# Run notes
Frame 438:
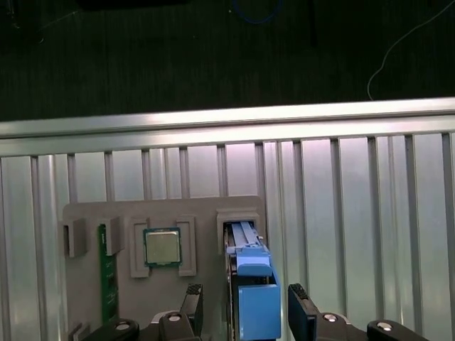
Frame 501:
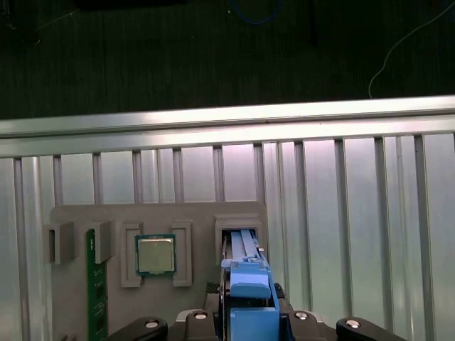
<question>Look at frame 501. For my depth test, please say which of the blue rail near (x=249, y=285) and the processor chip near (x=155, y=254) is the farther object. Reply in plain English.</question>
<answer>Between the blue rail near (x=249, y=285) and the processor chip near (x=155, y=254), the object deeper in the scene is the processor chip.</answer>
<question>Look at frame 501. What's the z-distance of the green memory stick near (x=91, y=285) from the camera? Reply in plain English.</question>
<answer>The range from the camera to the green memory stick near (x=91, y=285) is 0.244 m.</answer>
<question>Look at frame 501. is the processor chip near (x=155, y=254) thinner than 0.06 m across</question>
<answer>yep</answer>
